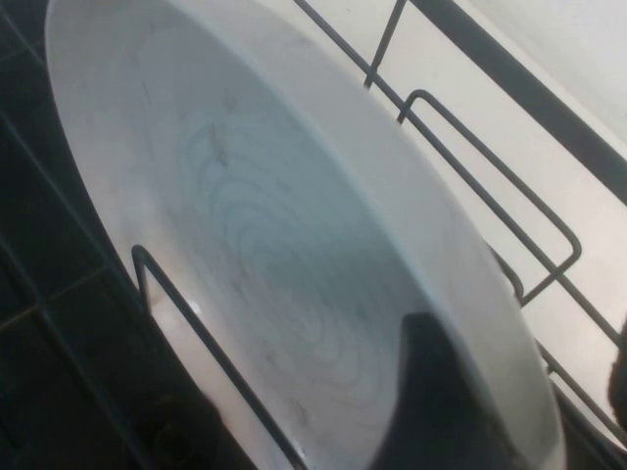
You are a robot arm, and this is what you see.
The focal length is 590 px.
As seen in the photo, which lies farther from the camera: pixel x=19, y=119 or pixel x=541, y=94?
pixel x=19, y=119

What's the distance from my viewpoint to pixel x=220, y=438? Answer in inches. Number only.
9.7

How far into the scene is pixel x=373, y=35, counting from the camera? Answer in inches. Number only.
14.2

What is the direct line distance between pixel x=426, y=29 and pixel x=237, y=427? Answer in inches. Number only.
10.2

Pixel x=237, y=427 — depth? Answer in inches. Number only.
9.8

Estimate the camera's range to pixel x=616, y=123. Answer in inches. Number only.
14.0

